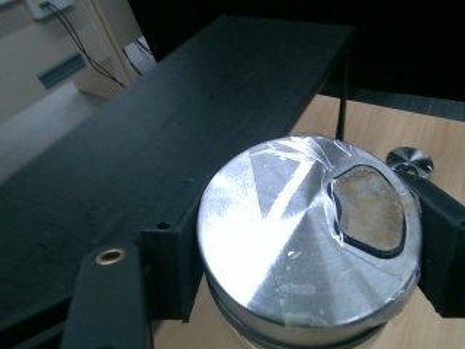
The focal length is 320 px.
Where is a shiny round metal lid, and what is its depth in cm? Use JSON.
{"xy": [308, 229], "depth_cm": 7.7}
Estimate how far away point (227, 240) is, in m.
0.077
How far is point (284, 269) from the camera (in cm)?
7.3
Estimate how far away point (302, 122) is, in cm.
70.3
